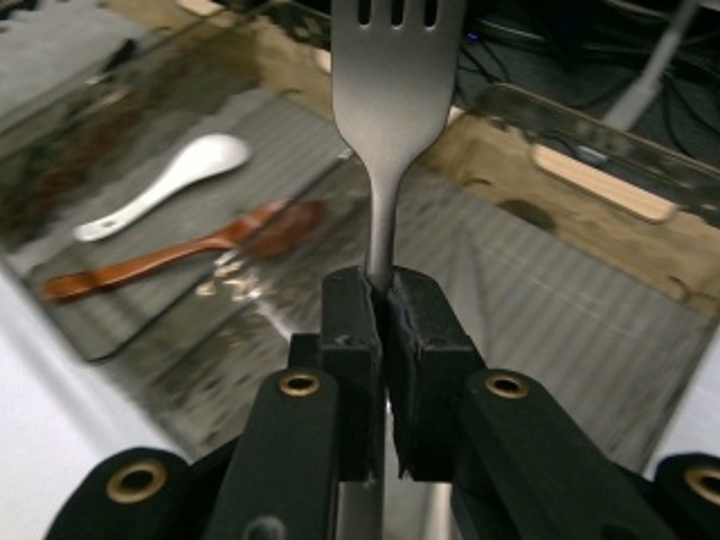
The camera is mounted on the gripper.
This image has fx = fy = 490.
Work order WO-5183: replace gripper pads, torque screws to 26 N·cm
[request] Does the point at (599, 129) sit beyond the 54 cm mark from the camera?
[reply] No
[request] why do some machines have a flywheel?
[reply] It stores rotational energy and smooths out changes in speed.
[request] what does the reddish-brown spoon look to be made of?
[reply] wood, by the look of it
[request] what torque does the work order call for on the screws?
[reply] 26 N·cm
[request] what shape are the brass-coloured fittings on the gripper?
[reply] round rings
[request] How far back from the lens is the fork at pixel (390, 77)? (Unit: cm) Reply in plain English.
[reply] In this image, the depth of the fork at pixel (390, 77) is roughly 8.0 cm.
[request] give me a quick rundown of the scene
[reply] A black two-jaw gripper is holding a metal fork upright by its neck. Behind it is a see-through tray with a white spoon and a reddish-brown spoon on the left. Dark cables are visible at the top right.
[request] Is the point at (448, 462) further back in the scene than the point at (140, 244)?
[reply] No
